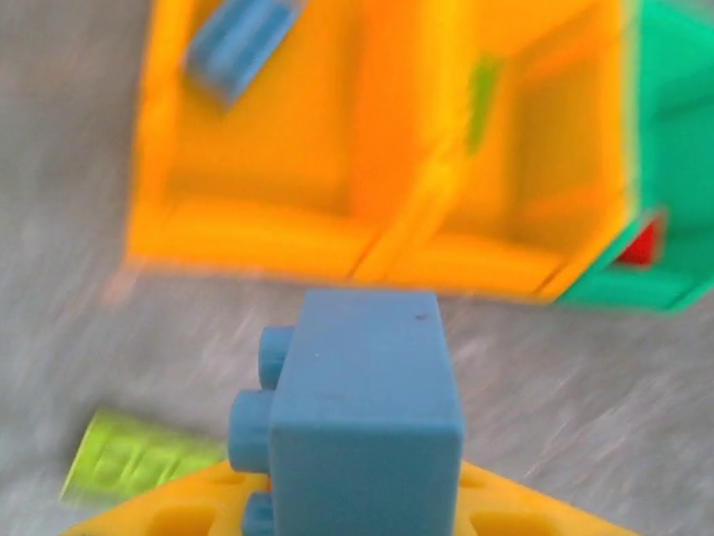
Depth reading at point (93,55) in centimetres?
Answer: 24.7 centimeters.
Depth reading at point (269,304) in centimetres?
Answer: 27.7 centimeters.
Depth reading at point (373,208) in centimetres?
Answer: 26.8 centimeters.
